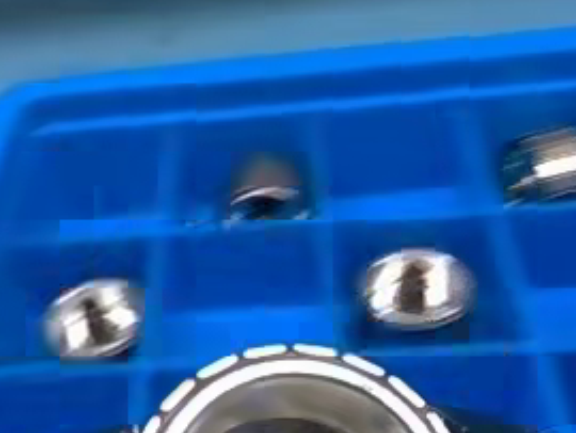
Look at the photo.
In this image, the depth of the surface at 530,65 is roughly 11.6 inches.
The camera's distance to the surface at 387,77 is greater than its distance to the surface at 493,367 by 2.8 inches.
Seen from the camera, the surface at 325,254 lies at a depth of 10.1 inches.
Of the surface at 120,167 and the surface at 331,399, the more distant from the viewpoint is the surface at 120,167.
The depth at the surface at 342,429 is 3.6 inches.
